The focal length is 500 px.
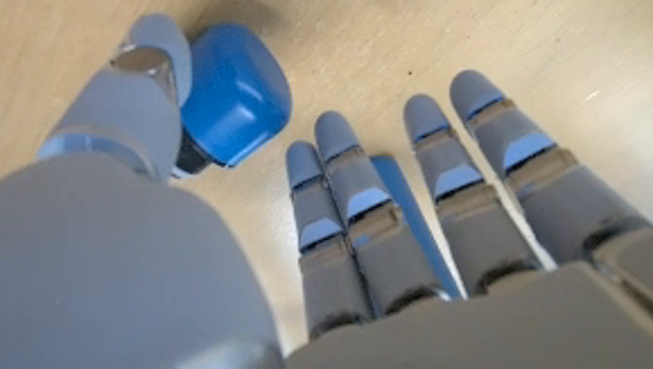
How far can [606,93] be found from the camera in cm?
38.3

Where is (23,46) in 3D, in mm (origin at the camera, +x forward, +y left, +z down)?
(158, 101, -42)

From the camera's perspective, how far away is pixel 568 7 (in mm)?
265

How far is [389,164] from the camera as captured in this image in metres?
0.32

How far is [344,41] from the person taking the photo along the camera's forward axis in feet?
0.72

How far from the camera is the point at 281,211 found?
337 millimetres

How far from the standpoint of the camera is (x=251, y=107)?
0.543 ft

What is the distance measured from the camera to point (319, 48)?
0.707 feet

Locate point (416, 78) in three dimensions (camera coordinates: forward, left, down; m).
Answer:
(0.265, -0.046, -0.051)

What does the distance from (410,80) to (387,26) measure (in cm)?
4.9

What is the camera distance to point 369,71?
9.61 inches

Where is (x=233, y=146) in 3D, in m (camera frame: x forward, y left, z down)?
(0.173, 0.033, -0.012)

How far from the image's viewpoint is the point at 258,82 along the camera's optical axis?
16.6 cm
